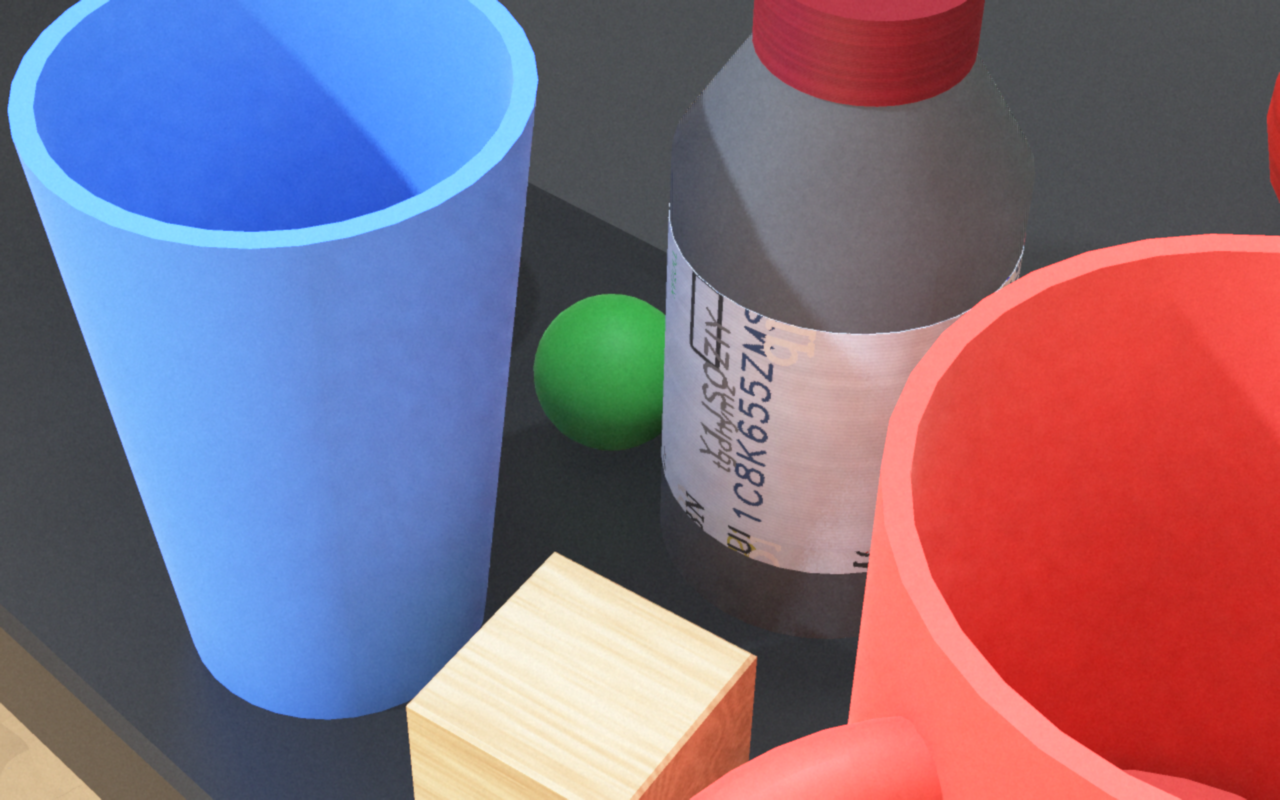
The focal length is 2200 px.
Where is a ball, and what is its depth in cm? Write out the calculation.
Location: (604, 372)
Endpoints: (596, 448), (601, 295)
Apparent span = √((601 - 596)² + (448 - 295)²) = 153 px
Actual span ≈ 2.5 cm
Depth = focal length · actual span / apparent span = 2200 · 2.5 / 153 = 35.9 cm
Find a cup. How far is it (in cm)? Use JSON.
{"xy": [304, 345], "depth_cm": 26.4}
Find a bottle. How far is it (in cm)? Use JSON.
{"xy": [821, 286], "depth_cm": 29.0}
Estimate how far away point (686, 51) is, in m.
0.439
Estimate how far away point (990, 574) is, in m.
0.276
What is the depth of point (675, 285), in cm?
31.3
